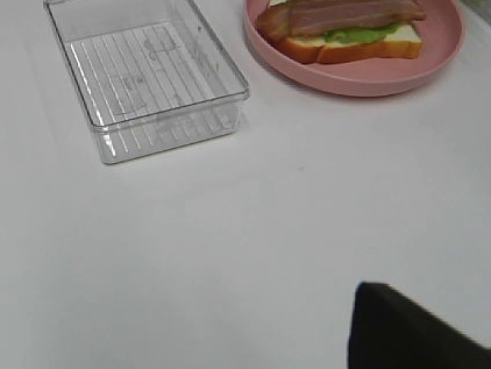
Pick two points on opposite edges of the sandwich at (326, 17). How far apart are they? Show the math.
Real size ~ 16.3 cm
Edges: (255, 22), (423, 11)
Apparent size = sqrt((423 - 255)**2 + (22 - 11)**2) = 168 px
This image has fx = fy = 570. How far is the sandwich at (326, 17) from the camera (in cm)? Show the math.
Depth = focal length * real size / apparent size = 570 * 16.3 / 168 = 55.3 cm
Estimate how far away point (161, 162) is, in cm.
47.6
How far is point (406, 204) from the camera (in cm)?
44.8
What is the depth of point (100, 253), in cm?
41.8
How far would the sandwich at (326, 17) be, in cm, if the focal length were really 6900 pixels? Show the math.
Depth = focal length * real size / apparent size = 6900 * 16.3 / 168 = 669.5 cm
